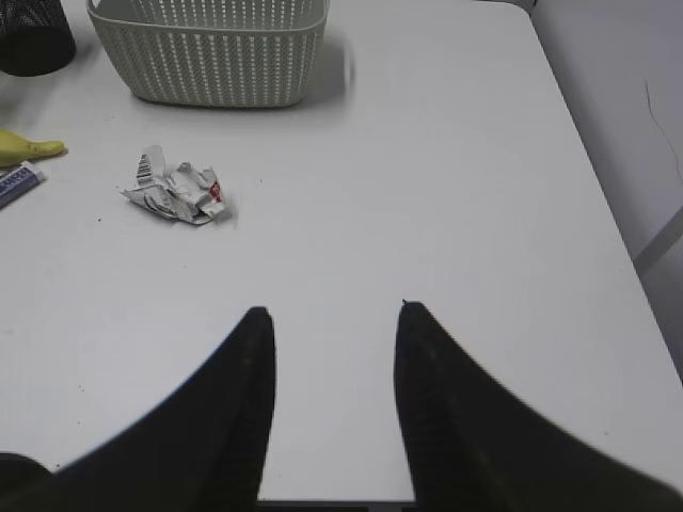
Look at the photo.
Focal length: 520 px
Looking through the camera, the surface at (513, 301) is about 0.393 metres away.
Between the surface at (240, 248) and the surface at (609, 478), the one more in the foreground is the surface at (609, 478).
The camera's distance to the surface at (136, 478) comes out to 0.060 metres.
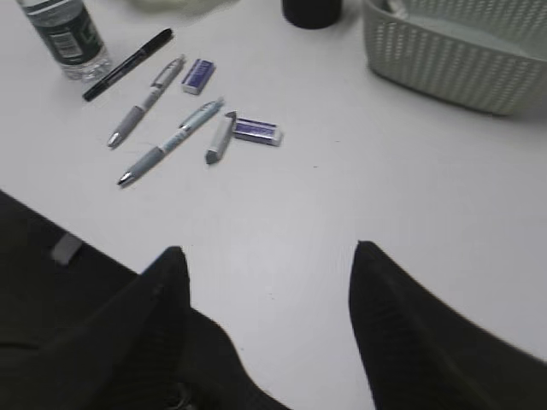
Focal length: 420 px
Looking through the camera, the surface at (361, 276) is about 0.109 metres away.
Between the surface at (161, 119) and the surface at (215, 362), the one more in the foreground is the surface at (215, 362).
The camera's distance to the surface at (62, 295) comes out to 1.100 metres.
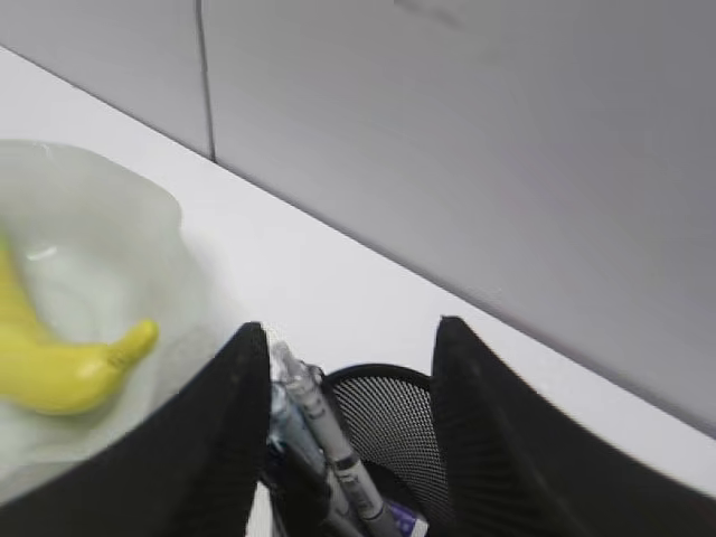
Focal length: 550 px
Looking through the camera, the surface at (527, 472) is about 0.067 metres away.
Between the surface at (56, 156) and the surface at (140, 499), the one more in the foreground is the surface at (140, 499).
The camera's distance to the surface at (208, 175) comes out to 0.435 metres.
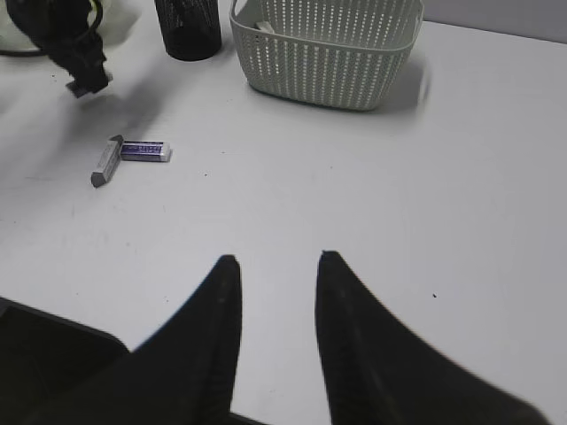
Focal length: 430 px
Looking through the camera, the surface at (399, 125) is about 0.497 metres away.
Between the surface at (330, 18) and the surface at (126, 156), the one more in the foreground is the surface at (126, 156).
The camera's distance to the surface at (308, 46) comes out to 0.450 metres.
